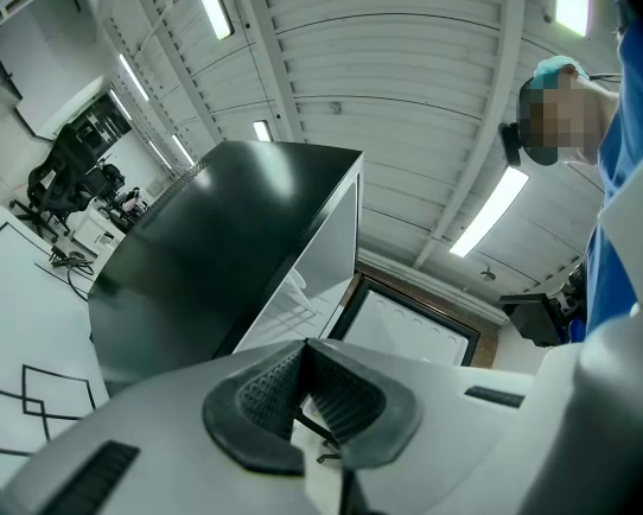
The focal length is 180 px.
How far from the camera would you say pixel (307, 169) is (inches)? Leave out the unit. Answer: 8.9
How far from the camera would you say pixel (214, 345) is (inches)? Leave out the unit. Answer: 5.0
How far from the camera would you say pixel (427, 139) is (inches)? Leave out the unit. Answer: 54.4
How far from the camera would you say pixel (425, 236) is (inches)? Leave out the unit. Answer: 94.3
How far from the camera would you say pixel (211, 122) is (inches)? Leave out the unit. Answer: 93.1
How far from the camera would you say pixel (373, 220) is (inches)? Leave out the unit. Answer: 107.5
